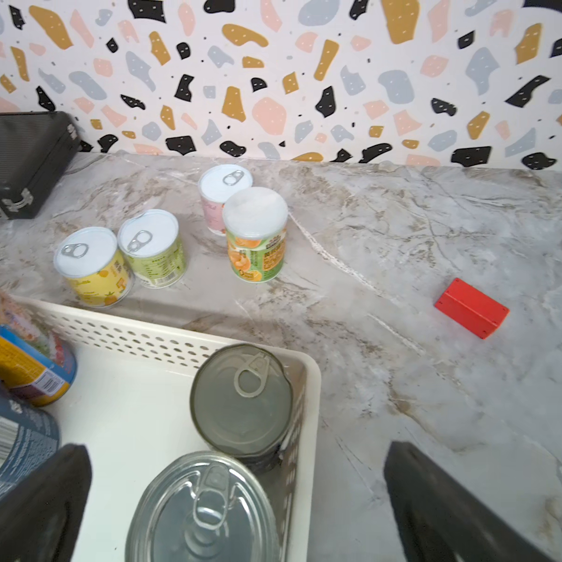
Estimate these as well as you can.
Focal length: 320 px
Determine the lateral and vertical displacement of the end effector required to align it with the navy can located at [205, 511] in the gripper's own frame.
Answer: 2.1 cm left, 11.0 cm down
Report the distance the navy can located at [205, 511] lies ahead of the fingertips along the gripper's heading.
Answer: 4.7 cm
